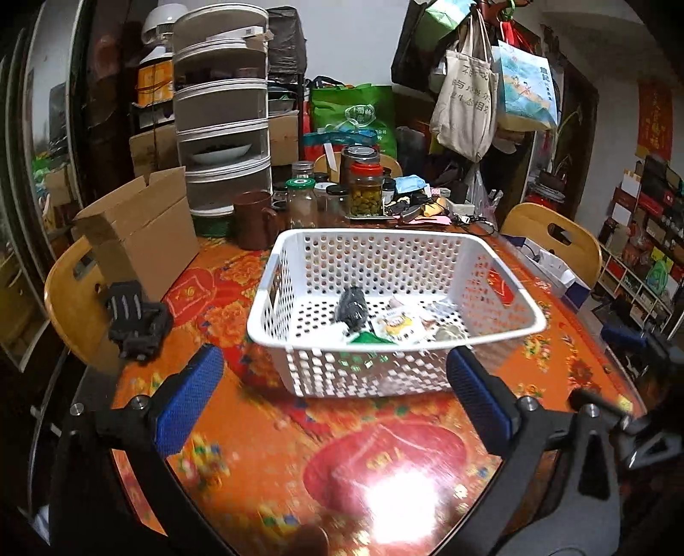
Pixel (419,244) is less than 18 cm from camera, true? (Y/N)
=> N
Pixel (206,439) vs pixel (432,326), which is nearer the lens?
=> pixel (206,439)
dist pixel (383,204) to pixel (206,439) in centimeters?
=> 63.3 cm
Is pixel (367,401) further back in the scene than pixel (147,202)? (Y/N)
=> N
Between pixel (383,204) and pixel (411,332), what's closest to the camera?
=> pixel (411,332)
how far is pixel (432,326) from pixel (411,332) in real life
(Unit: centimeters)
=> 5.1 cm
